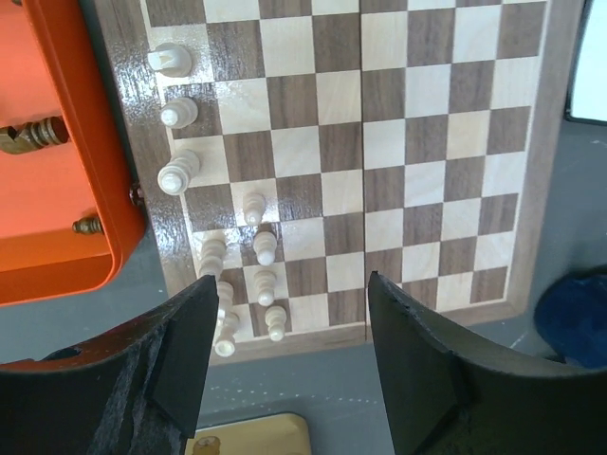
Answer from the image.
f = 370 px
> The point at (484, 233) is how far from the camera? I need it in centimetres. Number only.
28.0
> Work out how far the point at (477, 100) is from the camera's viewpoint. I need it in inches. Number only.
9.5
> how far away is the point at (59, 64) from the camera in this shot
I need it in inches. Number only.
7.2
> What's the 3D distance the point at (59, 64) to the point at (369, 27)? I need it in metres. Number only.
0.167
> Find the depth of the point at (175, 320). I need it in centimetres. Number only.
9.5
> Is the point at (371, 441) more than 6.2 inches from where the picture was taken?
yes
